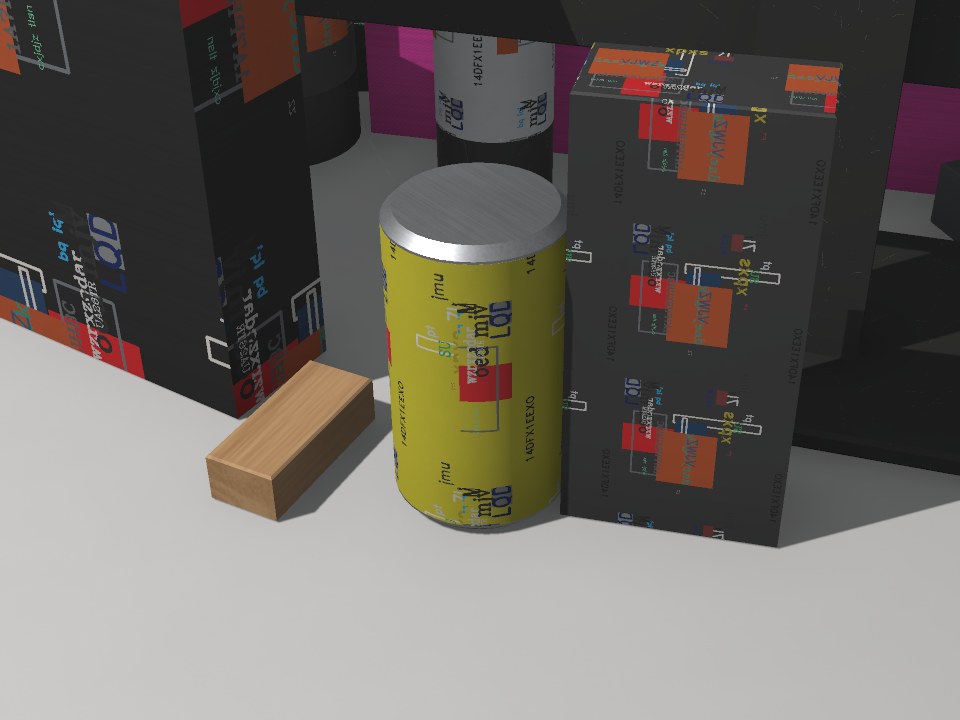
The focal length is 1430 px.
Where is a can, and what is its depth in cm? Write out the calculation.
Pixel: (476, 341)
Edge pixels: (473, 163), (473, 528)
Span in pixels = 528 - 163 = 365 px
True span ≈ 13.3 cm
Depth = focal length * true span / span in pixels = 1430 * 13.3 / 365 = 52.1 cm
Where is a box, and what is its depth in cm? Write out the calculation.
Pixel: (690, 283)
Edge pixels: (565, 272), (810, 305)
Span in pixels = sqrt((810 - 565)^2 + (305 - 272)^2) = 247 px
True span ≈ 8.1 cm
Depth = focal length * true span / span in pixels = 1430 * 8.1 / 247 = 46.9 cm
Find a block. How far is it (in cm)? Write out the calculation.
Pixel: (291, 440)
Edge pixels: (227, 502), (355, 374)
Span in pixels = sqrt((355 - 227)^2 + (502 - 374)^2) = 181 px
True span ≈ 7.4 cm
Depth = focal length * true span / span in pixels = 1430 * 7.4 / 181 = 58.5 cm
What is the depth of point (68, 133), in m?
0.558
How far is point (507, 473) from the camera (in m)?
0.514
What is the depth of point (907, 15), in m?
0.515
